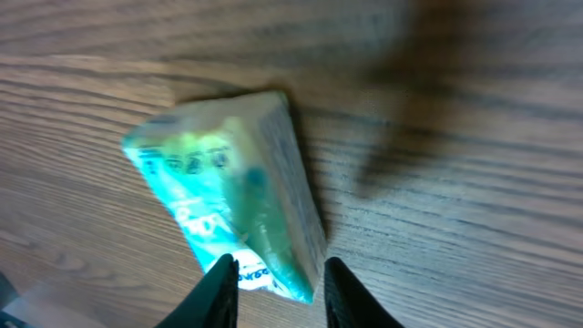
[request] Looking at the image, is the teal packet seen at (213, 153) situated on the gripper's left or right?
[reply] left
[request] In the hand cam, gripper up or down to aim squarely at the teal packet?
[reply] up
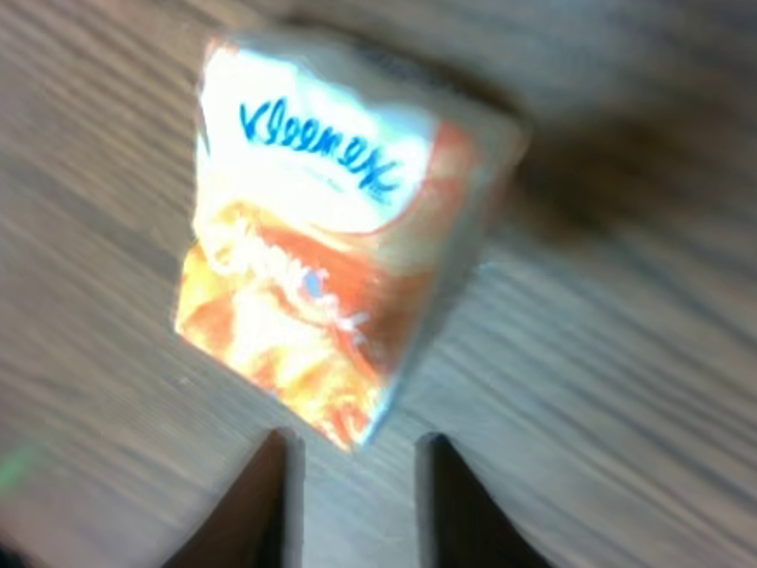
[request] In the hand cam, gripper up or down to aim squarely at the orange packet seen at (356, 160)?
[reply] up
